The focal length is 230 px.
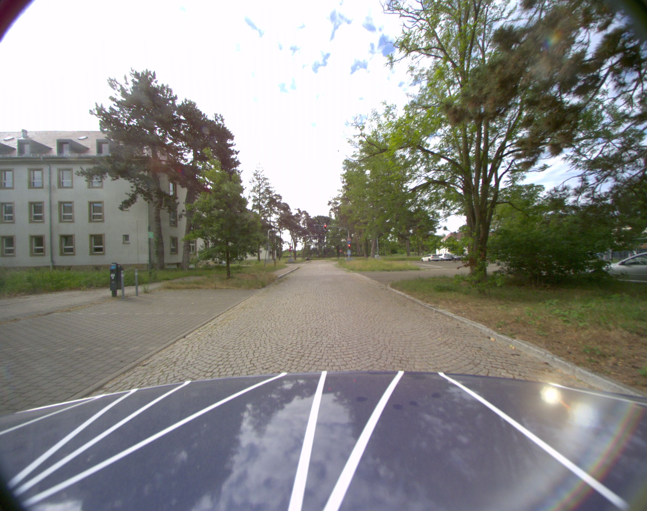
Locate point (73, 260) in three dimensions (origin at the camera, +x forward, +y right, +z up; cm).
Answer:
(2368, -2619, -29)

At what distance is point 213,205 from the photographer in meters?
12.8

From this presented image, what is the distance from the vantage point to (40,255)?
23.6 meters

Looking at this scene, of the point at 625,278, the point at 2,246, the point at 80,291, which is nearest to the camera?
the point at 625,278

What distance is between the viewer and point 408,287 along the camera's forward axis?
9.61m

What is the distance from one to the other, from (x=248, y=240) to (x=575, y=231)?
48.2 ft

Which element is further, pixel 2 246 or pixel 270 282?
pixel 2 246

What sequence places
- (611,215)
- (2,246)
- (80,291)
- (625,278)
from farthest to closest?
(2,246), (80,291), (625,278), (611,215)

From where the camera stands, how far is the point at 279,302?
849 cm

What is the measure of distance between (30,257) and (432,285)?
37.9m

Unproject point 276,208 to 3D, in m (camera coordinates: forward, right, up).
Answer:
(64.13, -13.56, 13.95)

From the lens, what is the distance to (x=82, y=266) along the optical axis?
77.7 ft

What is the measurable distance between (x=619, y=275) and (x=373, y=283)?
949cm

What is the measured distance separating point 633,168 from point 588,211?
4.87ft

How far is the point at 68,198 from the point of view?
23568mm

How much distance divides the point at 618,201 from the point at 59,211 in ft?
131

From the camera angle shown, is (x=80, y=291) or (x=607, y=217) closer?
(x=607, y=217)

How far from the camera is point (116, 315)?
7.05 m

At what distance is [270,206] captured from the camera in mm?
55683

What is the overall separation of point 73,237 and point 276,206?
3584cm

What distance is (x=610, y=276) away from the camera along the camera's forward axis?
901 cm

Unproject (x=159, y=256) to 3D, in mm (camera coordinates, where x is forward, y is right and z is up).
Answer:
(21347, -15487, 167)

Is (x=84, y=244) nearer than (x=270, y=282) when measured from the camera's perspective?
No
